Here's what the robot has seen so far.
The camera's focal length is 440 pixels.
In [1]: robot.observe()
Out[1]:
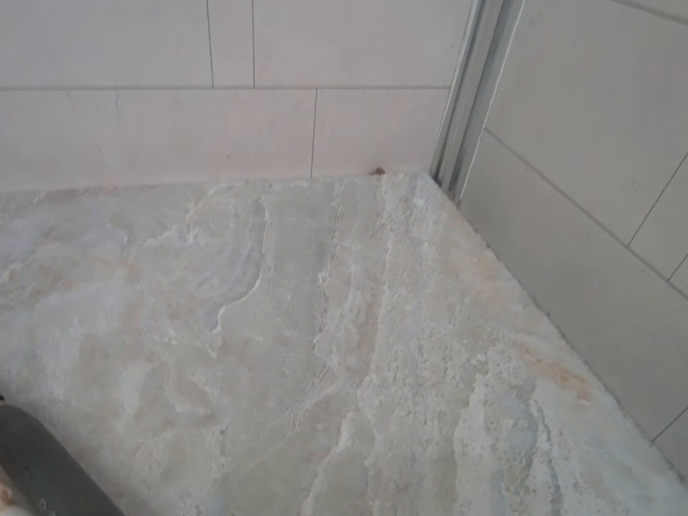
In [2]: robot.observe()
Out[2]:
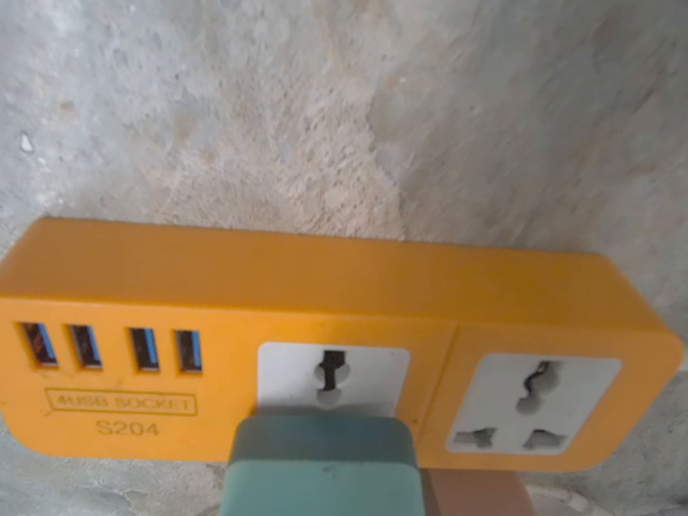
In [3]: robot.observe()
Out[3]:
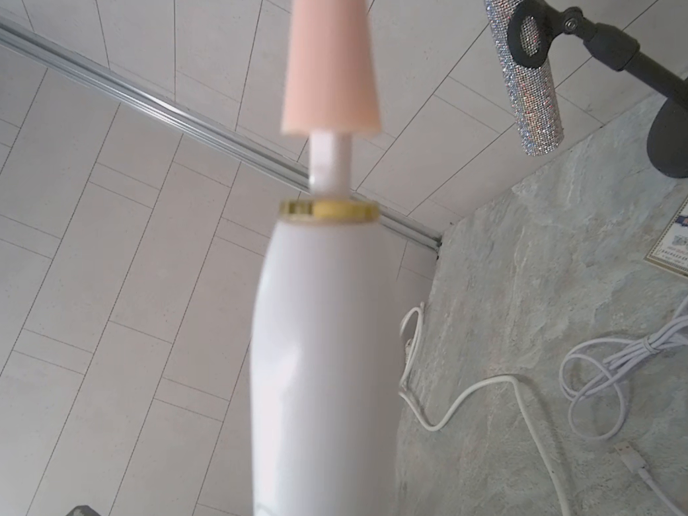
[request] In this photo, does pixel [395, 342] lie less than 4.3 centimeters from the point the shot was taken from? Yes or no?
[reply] no
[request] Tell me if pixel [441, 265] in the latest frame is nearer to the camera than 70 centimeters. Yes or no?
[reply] no
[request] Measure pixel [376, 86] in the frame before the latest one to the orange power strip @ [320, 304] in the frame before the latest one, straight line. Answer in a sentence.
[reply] Pixel [376, 86] in the frame before the latest one and the orange power strip @ [320, 304] in the frame before the latest one sit about 4.6 centimeters from each other.
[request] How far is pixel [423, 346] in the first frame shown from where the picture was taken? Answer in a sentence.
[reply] Seen from the camera, pixel [423, 346] in the first frame shown lies at a depth of 30.0 centimeters.
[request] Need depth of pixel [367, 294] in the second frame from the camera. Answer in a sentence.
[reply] Pixel [367, 294] in the second frame lies at roughly 9.5 centimeters from the camera.
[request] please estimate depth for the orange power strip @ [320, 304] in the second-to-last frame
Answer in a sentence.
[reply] Measured from the camera, the orange power strip @ [320, 304] in the second-to-last frame is 8.9 centimeters away.
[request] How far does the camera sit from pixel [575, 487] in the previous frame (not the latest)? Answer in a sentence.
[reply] The photo places pixel [575, 487] in the previous frame (not the latest) at a depth of 18.3 centimeters.
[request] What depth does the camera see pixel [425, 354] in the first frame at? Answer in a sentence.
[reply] From where the picture was taken, pixel [425, 354] in the first frame is about 29.4 centimeters away.
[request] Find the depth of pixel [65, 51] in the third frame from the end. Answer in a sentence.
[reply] The distance from the camera to pixel [65, 51] in the third frame from the end is 36.2 centimeters.
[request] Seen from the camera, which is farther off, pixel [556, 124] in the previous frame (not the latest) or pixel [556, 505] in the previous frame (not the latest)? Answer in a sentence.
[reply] Comparing pixel [556, 124] in the previous frame (not the latest) with pixel [556, 505] in the previous frame (not the latest), the object at greater depth is pixel [556, 505] in the previous frame (not the latest).
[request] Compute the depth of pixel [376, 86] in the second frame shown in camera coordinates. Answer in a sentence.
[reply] Pixel [376, 86] in the second frame shown has a depth from the camera of 10.2 centimeters.
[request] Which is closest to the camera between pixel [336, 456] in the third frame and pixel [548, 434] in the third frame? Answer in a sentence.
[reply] Of pixel [336, 456] in the third frame and pixel [548, 434] in the third frame, the shallower in depth is pixel [336, 456] in the third frame.
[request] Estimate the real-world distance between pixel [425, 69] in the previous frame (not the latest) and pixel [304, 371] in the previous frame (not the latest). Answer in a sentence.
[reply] The direct distance between pixel [425, 69] in the previous frame (not the latest) and pixel [304, 371] in the previous frame (not the latest) works out to 6.5 centimeters.
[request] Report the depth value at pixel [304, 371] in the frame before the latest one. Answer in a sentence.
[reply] Looking through the camera, pixel [304, 371] in the frame before the latest one is about 9.2 centimeters away.
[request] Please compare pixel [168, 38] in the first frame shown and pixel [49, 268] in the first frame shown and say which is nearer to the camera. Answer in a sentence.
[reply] Between pixel [168, 38] in the first frame shown and pixel [49, 268] in the first frame shown, the one more in the foreground is pixel [49, 268] in the first frame shown.
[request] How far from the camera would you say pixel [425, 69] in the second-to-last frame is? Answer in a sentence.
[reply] The distance from the camera to pixel [425, 69] in the second-to-last frame comes out to 10.2 centimeters.
